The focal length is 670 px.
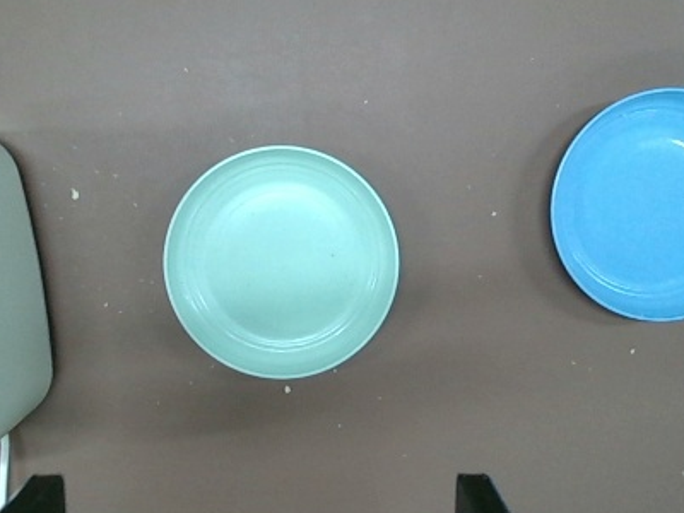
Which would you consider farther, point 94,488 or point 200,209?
point 94,488

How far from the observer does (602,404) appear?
0.620 meters

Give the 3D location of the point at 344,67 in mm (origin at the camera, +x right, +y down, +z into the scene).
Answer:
(2, -162, 566)

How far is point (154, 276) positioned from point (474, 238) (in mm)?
284

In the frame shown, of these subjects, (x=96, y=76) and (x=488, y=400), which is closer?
(x=96, y=76)

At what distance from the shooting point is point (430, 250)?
591 mm

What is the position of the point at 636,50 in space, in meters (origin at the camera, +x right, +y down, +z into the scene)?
(0.254, -0.178, 0.579)

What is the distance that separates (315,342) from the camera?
583 mm

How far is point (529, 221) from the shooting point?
592mm

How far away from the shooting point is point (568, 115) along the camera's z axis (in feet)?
1.910

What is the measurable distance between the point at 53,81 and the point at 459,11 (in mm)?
353

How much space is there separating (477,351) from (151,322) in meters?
0.294

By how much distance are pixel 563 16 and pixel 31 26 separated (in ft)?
1.494

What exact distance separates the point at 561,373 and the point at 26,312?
46.6cm

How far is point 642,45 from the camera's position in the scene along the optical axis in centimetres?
57.9

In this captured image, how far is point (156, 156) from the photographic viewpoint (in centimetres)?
56.5

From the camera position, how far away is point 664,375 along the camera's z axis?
0.619 meters

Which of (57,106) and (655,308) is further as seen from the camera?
(655,308)

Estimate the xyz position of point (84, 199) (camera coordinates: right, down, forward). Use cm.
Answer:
(-22.5, -5.0, 56.5)

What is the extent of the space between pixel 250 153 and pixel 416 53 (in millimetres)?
167

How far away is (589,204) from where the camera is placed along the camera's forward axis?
1.915 ft
